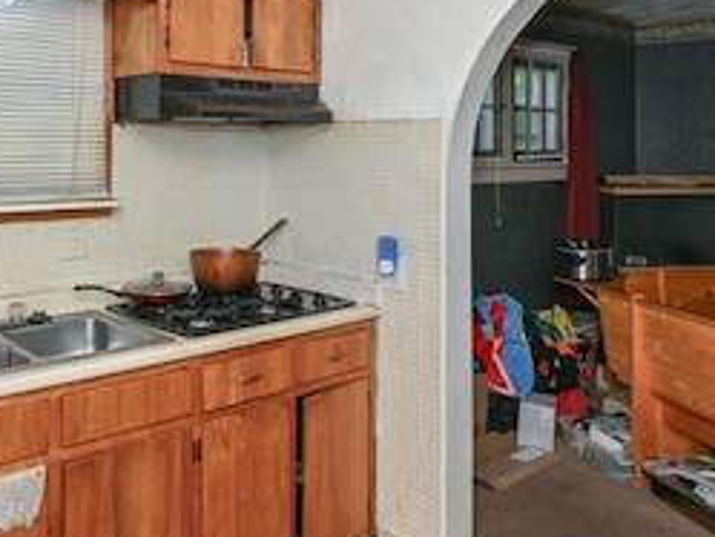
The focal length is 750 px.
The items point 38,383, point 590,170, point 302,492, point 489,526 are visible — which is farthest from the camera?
point 590,170

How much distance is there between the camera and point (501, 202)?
481 centimetres

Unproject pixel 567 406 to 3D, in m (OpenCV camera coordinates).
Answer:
(1.05, 0.68, 4.40)

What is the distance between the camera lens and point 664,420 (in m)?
3.81

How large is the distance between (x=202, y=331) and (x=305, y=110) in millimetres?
953

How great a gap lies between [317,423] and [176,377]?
646 mm

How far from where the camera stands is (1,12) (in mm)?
2313

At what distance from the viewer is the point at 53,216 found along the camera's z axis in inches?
100.0

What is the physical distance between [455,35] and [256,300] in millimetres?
1197

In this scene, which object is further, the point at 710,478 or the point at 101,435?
the point at 710,478

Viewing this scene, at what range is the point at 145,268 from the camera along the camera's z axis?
9.45 feet

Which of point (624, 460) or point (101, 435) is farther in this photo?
point (624, 460)

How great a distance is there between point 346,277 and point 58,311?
3.59 ft

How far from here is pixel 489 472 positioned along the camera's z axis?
379 cm

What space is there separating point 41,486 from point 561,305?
154 inches

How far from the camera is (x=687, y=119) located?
5.83 metres

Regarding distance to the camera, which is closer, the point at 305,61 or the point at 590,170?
the point at 305,61

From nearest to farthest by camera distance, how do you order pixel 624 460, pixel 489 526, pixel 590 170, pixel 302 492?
1. pixel 302 492
2. pixel 489 526
3. pixel 624 460
4. pixel 590 170

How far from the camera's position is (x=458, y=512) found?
2864 mm

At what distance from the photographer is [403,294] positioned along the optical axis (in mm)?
2822

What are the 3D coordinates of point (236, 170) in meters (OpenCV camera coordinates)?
(-0.53, -0.43, 3.15)

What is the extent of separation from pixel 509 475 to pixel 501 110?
2.14 meters

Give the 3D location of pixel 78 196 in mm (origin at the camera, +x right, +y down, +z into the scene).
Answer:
(-1039, -265, 2631)
